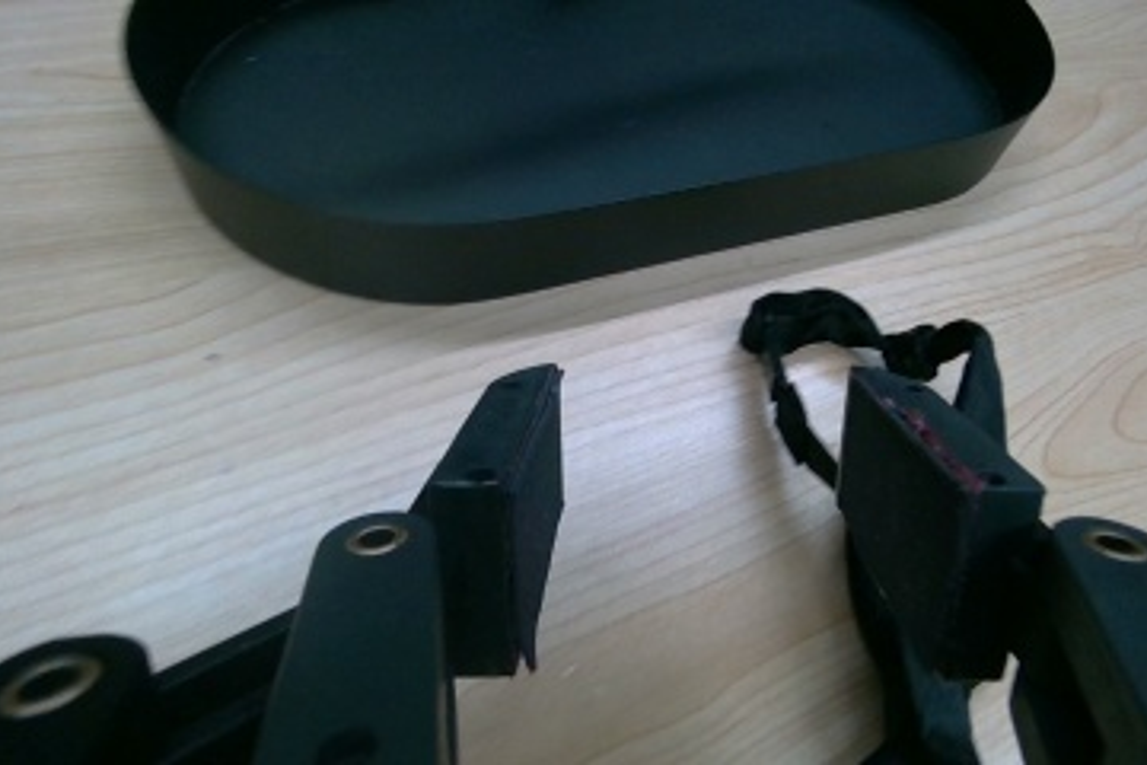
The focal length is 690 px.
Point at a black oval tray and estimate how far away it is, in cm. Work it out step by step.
Position in the image: (441, 151)
Edge pixels: (173, 151), (1002, 151)
Apparent size = 1002 − 173 = 829 px
Real size ≈ 23.7 cm
Distance from the camera = focal length × real size ÷ apparent size = 690 × 23.7 ÷ 829 = 19.7 cm
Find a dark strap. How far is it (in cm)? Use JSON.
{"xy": [794, 320], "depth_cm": 18.0}
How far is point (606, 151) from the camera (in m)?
0.223
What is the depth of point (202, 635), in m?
0.132
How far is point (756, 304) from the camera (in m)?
0.184
